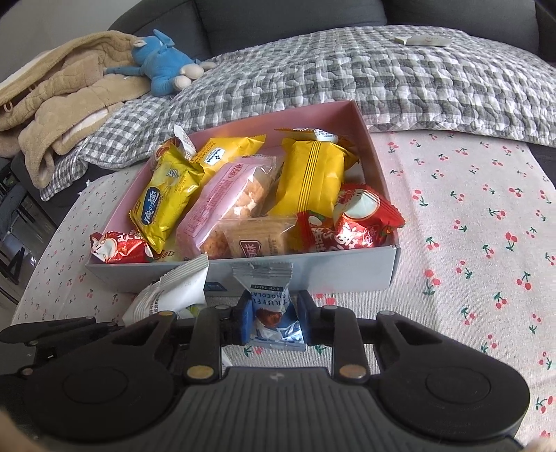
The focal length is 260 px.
| range the surface at <452, 250> to the surface at <277, 245> | 128 millimetres |
| lens-to-surface at <233, 116> distance | 324 millimetres |
| the surface at <344, 247> distance from the surface at <233, 116> | 273 millimetres |
| distance from the surface at <123, 343> to the surface at <111, 134> | 559 millimetres |
| the surface at <111, 134> camera depth | 453 millimetres |
| distance from camera to the surface at <99, 120> | 553 millimetres |
